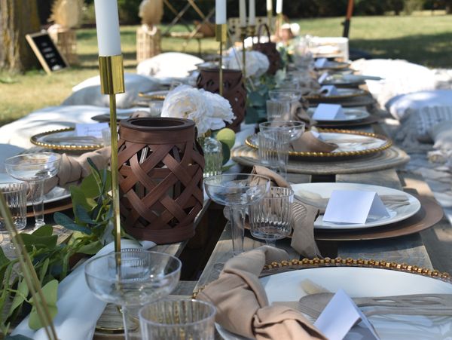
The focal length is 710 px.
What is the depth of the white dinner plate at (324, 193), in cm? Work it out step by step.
Edges: (300, 201), (419, 201)
Real size ≈ 28.7 cm
Size in pixels = 419 - 300 = 119 px
Distance = focal length × real size / size in pixels = 710 × 28.7 / 119 = 171.2 cm
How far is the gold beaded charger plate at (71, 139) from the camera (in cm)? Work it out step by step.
Edges: (30, 139), (102, 139)
Real size ≈ 24.5 cm
Size in pixels = 102 - 30 = 72 px
Distance = focal length × real size / size in pixels = 710 × 24.5 / 72 = 241.6 cm
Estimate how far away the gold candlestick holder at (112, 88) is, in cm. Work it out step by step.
Edges: (105, 55), (120, 251)
Real size ≈ 29.7 cm
Size in pixels = √((120 - 105)² + (251 - 55)²) = 197 px
Distance = focal length × real size / size in pixels = 710 × 29.7 / 197 = 107.0 cm
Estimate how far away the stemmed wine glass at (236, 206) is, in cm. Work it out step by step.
Edges: (235, 173), (235, 254)
Real size ≈ 15.3 cm
Size in pixels = 254 - 173 = 81 px
Distance = focal length × real size / size in pixels = 710 × 15.3 / 81 = 134.1 cm
